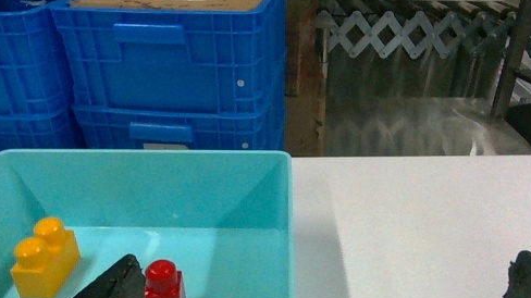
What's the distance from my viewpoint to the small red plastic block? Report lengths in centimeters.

36.9 cm.

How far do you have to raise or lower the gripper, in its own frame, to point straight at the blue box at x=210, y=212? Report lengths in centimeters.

Down by 23.3 cm.

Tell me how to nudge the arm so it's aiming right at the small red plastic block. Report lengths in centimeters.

Left by 11.0 cm; down by 21.4 cm.

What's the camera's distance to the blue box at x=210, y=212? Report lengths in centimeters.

49.8 cm.

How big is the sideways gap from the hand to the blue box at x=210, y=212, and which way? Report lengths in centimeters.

Left by 9.4 cm.

